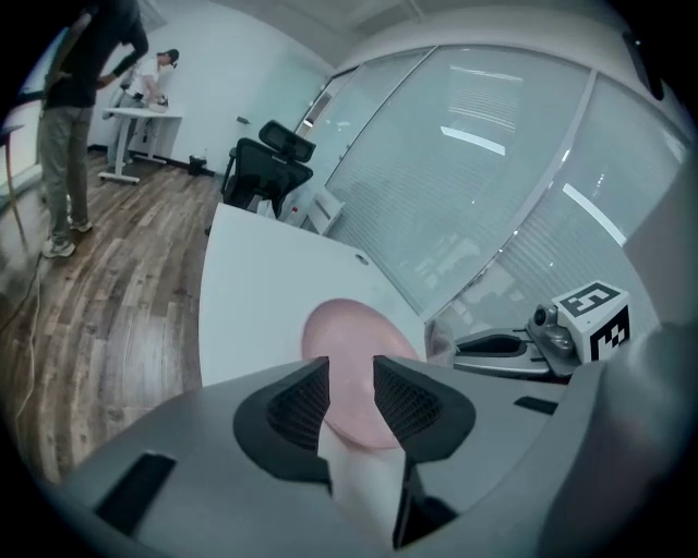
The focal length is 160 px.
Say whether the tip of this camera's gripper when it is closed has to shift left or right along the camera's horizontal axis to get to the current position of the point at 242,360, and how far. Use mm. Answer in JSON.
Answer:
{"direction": "left", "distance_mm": 128}

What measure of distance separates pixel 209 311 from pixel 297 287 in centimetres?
15.6

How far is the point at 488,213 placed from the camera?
16.96 inches

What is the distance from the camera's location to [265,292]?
0.797ft

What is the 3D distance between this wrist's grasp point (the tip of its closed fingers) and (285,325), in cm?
15.4

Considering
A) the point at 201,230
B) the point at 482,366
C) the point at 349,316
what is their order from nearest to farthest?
the point at 482,366
the point at 349,316
the point at 201,230

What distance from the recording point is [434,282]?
1.785ft

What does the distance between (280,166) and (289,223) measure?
1.214 feet

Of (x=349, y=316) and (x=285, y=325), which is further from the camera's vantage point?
(x=349, y=316)

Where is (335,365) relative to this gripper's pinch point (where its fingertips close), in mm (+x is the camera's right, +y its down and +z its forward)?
(-32, 78, 118)

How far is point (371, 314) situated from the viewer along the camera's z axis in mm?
326

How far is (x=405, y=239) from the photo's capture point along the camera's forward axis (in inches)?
25.24

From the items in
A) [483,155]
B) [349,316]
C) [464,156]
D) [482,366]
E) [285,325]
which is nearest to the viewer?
[482,366]

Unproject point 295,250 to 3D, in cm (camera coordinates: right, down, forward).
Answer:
(-13.8, -6.9, 39.0)

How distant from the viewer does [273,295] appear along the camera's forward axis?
0.248 metres

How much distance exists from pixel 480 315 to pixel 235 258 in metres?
0.645

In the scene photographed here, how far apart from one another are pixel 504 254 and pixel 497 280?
8.4 cm

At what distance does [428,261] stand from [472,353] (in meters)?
0.490

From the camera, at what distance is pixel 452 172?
20.31 inches

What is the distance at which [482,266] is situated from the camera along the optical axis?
0.436 m

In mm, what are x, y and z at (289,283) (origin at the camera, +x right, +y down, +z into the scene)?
(-114, 11, 294)

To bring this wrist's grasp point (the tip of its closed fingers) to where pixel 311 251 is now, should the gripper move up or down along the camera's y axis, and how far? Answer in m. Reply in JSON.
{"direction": "up", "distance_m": 0.126}

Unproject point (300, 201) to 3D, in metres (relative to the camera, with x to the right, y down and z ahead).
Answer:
(-0.432, -0.656, 1.294)

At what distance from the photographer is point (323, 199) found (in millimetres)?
1035

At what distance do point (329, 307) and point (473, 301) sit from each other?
45.7 centimetres

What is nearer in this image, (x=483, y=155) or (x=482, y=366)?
(x=482, y=366)
